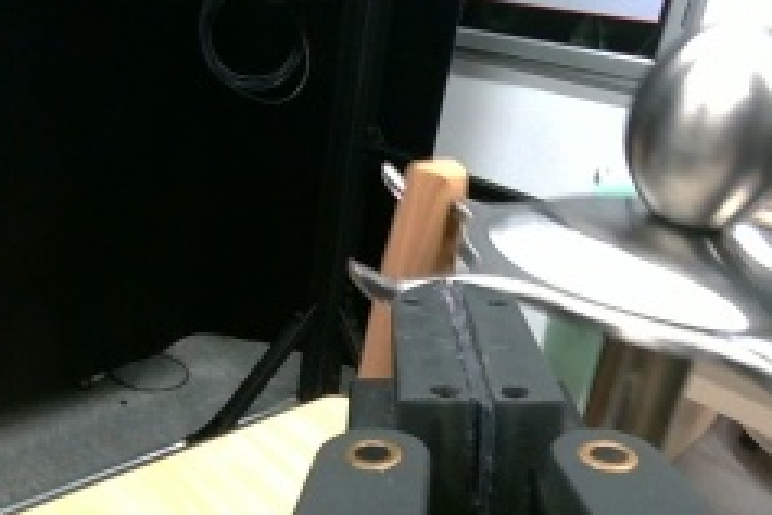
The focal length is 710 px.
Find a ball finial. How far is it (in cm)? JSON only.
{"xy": [724, 102], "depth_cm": 11.7}
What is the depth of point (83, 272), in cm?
152.0
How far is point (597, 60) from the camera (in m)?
1.454
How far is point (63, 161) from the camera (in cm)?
138.5
